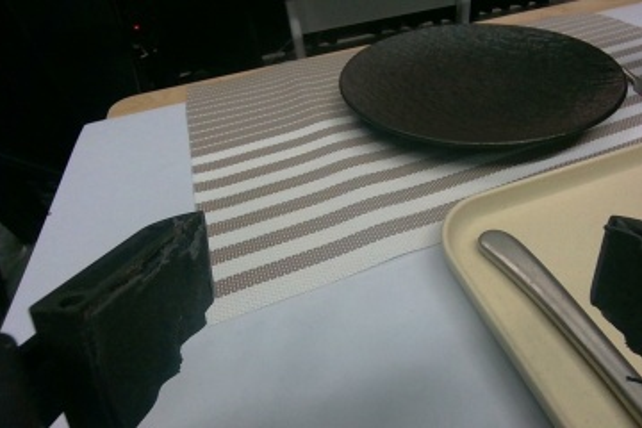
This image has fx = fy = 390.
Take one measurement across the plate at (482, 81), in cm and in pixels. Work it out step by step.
True size ≈ 20.1 cm
Edges: (339, 85), (626, 85)
Size in pixels = 626 − 339 = 287 px
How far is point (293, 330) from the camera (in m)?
0.172
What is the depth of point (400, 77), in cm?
32.4
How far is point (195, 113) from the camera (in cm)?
33.4
